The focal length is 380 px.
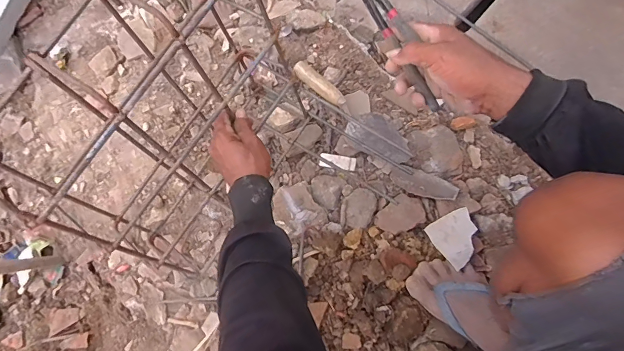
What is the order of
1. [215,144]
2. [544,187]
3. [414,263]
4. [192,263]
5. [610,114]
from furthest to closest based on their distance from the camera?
[192,263] → [414,263] → [215,144] → [610,114] → [544,187]

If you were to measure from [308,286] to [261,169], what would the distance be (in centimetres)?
32.5

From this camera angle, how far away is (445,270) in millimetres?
689

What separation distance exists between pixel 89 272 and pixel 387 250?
669 mm

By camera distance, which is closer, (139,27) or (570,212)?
(570,212)

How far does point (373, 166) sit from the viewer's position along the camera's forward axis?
77.5cm

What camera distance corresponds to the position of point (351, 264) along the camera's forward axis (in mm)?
726

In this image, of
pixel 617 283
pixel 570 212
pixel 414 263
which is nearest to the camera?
pixel 617 283

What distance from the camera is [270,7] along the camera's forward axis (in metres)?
0.886

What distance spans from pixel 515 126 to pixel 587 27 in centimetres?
75.7

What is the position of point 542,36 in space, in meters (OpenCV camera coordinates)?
(0.565, -0.341, 0.925)

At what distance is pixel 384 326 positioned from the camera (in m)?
0.695

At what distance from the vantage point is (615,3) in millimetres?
905

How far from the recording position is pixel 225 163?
20.16 inches

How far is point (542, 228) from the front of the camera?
292 millimetres

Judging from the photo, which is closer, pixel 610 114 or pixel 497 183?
pixel 610 114

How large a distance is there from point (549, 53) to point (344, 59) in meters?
0.518

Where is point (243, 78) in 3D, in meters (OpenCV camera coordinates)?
(-0.095, -0.135, 0.525)

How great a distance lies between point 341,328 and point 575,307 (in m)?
0.493

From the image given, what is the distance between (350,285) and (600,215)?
501 mm

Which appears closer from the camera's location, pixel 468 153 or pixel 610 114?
pixel 610 114

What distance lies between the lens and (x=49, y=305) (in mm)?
1049

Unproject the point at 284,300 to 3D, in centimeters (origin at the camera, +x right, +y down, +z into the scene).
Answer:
(-2.9, 13.2, 40.2)
